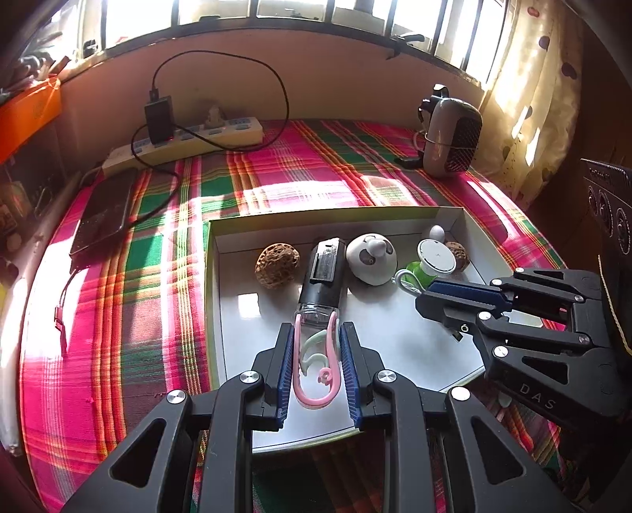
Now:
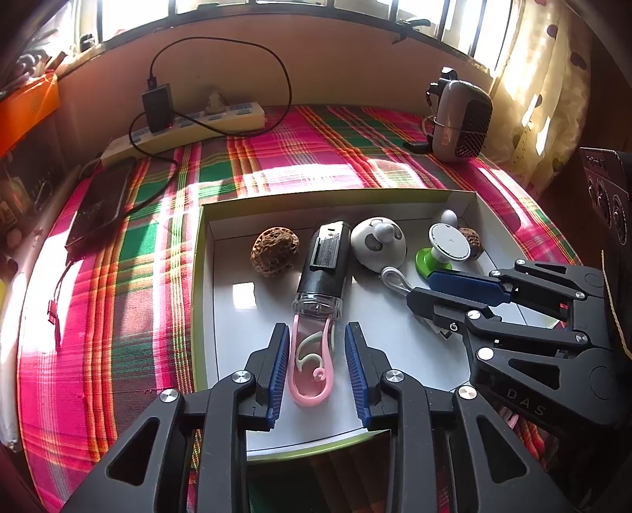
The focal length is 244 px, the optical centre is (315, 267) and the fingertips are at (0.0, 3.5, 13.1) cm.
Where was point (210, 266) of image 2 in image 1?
[216, 278]
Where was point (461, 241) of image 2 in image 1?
[447, 255]
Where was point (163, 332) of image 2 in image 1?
[172, 339]
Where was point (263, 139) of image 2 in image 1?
[261, 154]
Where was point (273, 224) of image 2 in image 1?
[276, 240]
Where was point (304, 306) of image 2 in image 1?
[305, 315]
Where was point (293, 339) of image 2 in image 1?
[296, 342]
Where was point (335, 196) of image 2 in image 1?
[332, 214]
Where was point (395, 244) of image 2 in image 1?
[387, 258]
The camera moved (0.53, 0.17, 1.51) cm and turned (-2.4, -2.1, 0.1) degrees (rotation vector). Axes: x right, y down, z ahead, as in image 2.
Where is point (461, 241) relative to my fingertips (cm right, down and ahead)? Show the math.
Same point in image 1: (447, 255)
Lens distortion: too large to triangulate
Depth by eye ≈ 15.1 cm
Right of the camera ≈ 10.4 cm
Down from the camera ≈ -1.9 cm
From the fingertips = (right, down, depth) − fingertips = (10.4, -1.9, 15.1) − (0.0, 3.5, 13.1) = (10.4, -5.4, 2.0) cm
If I closed now, would that point be between the fingertips? no
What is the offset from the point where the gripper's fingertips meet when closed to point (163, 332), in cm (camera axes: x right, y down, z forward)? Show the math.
Same point in image 1: (172, 339)
Lens distortion: too large to triangulate
Depth by eye ≈ 12.8 cm
Right of the camera ≈ -9.6 cm
Down from the camera ≈ 4.1 cm
From the fingertips = (right, down, depth) − fingertips = (-9.6, 4.1, 12.8) − (0.0, 3.5, 13.1) = (-9.6, 0.6, -0.3) cm
If I closed now, would that point be between the fingertips? no
